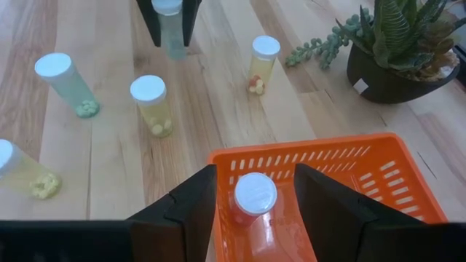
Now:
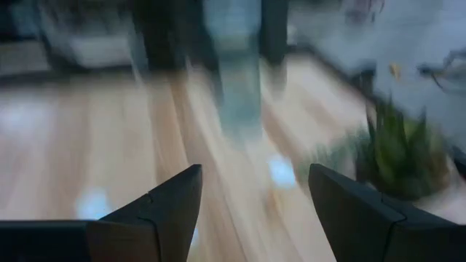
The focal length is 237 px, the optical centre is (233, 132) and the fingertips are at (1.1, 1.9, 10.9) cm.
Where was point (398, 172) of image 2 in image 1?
[395, 55]
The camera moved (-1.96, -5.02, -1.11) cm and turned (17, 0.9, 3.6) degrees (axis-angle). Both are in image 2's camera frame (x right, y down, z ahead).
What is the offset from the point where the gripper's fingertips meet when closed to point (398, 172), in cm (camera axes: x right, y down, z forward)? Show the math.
In image 1: (395, 55)
Lens distortion: small
With the camera's turn undone = (395, 55) rotated by (-17, -0.9, -3.6) degrees = (378, 119)
Parallax in y = 119 - 172 = -53 px
Pixels from centre = 119 - 132 = -13 px
Depth = (focal length * move down - pixels from centre * move ahead) / parallax = (237 * (-5.02) - (-13) * (-1.11)) / (-53) = (-1189.74 - 14.43) / (-53) = -1204.17 / (-53) = 22.7 cm
Right of the camera: about 16.0 cm
Down from the camera: about 3.9 cm
From the fingertips = (right, down, depth) - fingertips = (16.0, 3.9, 22.7) - (1.1, 1.9, 10.9) = (14.9, 2.0, 11.8) cm
Between the fingers? no
